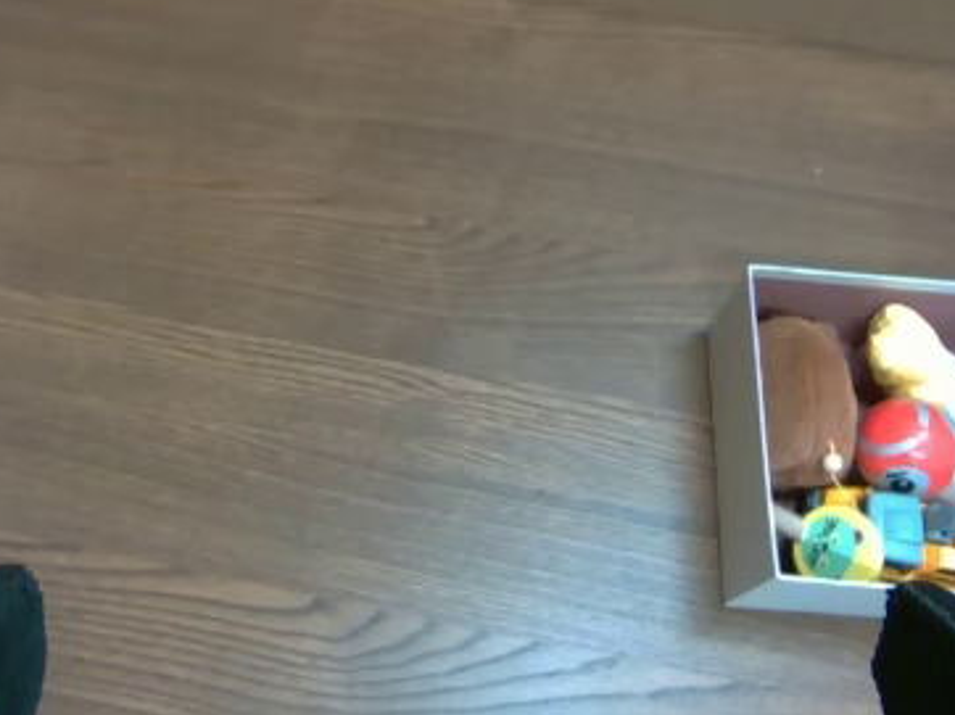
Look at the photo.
How wide does the hand have to open to take the brown toy @ (800,354)? (Unit: inches)
=> 2.2
How far is the red ball @ (906,439) away from the brown toy @ (800,354)? (Unit: inches)
=> 2.9
What would a ruler say the brown toy @ (800,354) is, lengthwise? (Unit: inches)
=> 3.9
